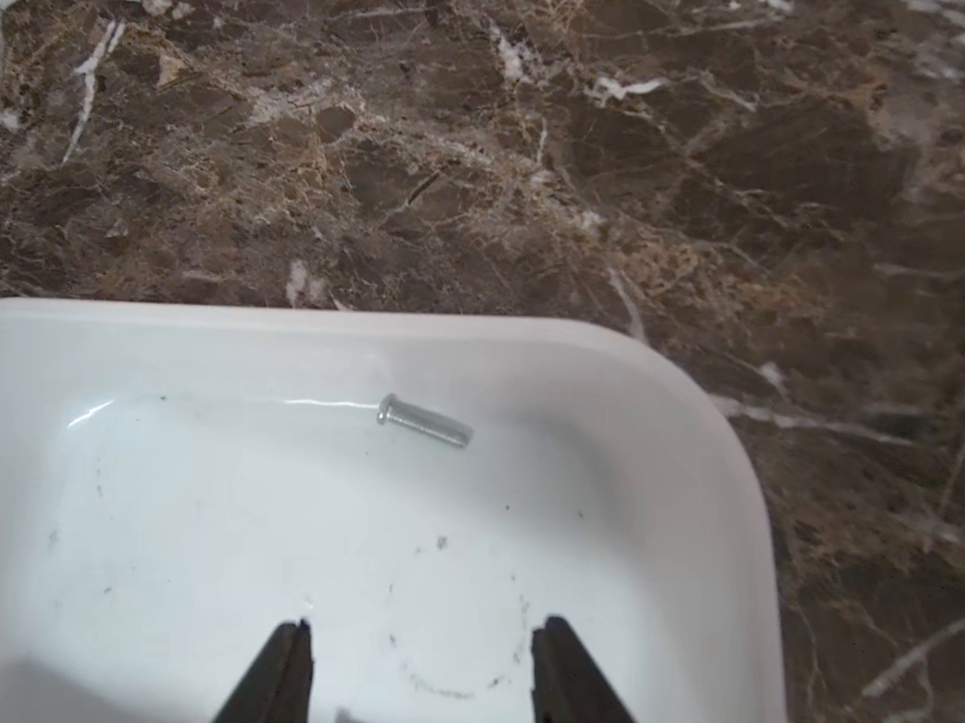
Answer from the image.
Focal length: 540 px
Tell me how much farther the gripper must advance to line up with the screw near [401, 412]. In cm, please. Looks like 10.6 centimeters.
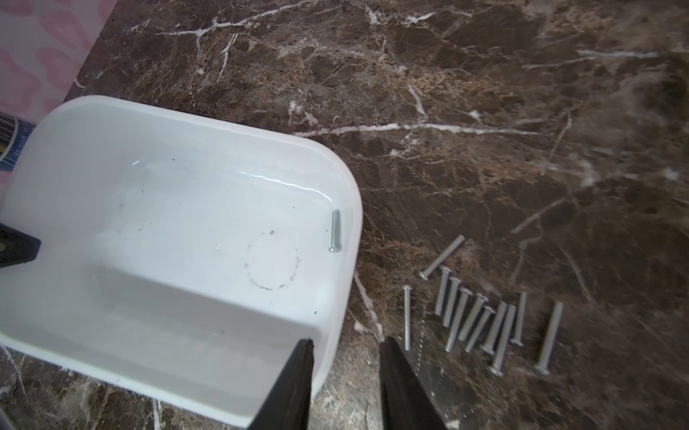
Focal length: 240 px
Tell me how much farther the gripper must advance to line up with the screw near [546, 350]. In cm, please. Looks like 3.9 centimeters.
